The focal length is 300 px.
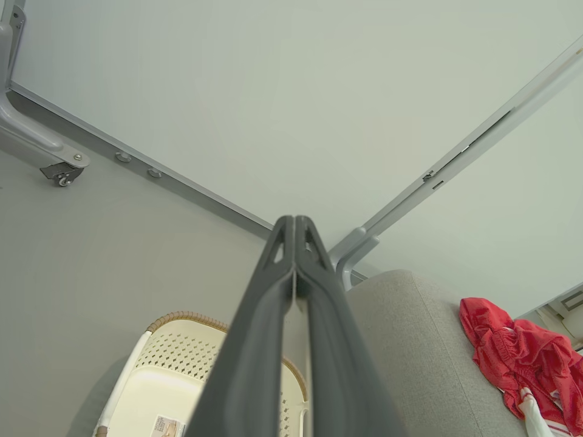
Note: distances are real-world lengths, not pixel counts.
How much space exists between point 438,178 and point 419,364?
20.30 inches

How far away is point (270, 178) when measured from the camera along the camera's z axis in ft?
2.625

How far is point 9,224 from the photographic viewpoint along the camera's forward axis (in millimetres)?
501

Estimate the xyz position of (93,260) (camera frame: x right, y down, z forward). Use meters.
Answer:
(-0.383, 0.082, 0.565)

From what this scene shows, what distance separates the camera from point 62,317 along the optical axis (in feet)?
1.554

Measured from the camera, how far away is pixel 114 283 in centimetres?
56.5

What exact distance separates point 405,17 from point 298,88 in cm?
25.3

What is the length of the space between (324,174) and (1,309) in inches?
27.51

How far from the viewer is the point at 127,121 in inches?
26.48

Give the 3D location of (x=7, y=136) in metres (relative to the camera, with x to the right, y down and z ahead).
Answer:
(-0.588, -0.169, 0.577)

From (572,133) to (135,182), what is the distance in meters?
1.157

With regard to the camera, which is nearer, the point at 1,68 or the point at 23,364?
the point at 23,364

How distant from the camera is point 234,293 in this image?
0.739 meters

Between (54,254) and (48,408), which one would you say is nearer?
(48,408)

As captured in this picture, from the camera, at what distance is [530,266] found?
1.111 m

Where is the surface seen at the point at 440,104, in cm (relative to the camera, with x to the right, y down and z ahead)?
(35.6, -27.1, 70.4)

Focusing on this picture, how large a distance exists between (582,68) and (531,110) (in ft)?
0.442

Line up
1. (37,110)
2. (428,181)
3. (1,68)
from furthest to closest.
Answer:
(428,181) > (37,110) > (1,68)

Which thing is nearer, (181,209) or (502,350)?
(502,350)

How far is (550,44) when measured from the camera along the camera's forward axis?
62.9cm

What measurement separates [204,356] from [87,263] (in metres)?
0.286

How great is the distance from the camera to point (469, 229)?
970mm

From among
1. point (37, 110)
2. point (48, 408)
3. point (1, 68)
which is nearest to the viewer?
point (48, 408)
